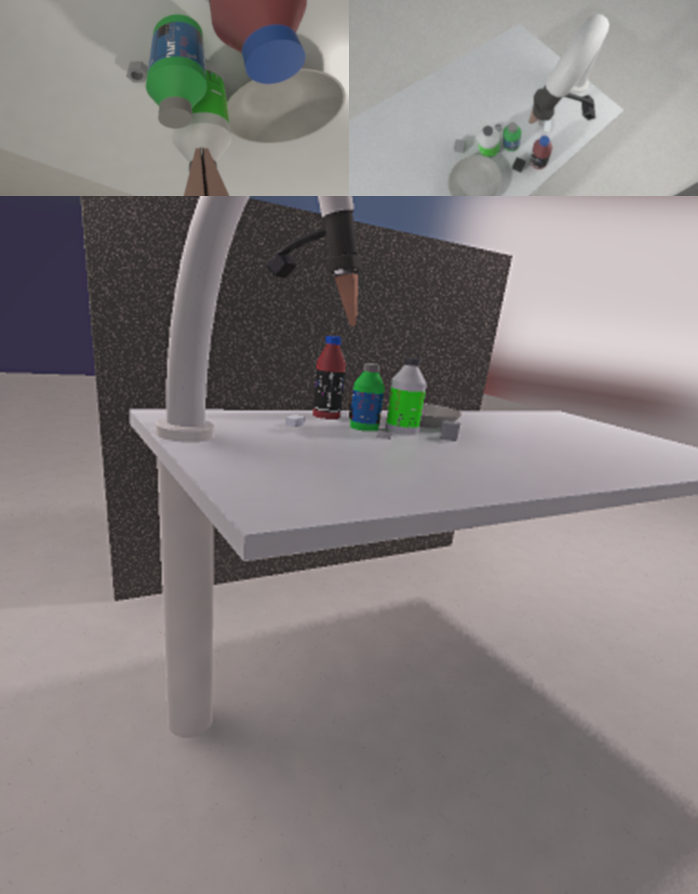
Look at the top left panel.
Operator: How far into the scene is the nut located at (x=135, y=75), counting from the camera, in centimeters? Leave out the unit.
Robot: 35.6
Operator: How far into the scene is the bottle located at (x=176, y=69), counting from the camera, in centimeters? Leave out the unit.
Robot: 23.5
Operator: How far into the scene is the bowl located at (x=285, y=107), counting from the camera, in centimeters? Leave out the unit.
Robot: 39.8
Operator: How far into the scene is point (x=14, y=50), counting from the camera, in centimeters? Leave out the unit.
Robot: 33.8
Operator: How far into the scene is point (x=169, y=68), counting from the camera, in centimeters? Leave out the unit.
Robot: 23.5
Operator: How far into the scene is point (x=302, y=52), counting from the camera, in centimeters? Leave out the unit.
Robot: 12.9
